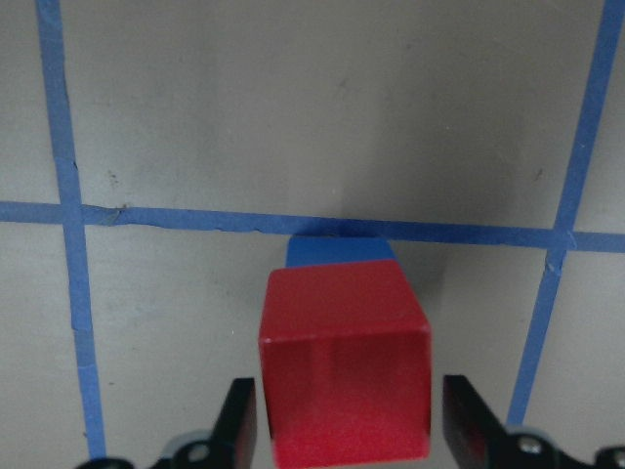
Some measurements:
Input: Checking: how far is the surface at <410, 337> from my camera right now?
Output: 128 mm
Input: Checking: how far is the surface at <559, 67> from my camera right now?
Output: 198 mm
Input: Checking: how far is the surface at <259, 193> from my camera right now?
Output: 213 mm
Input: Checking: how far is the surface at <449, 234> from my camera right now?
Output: 221 mm
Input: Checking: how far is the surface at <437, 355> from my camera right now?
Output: 243 mm
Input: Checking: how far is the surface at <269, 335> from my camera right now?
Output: 129 mm
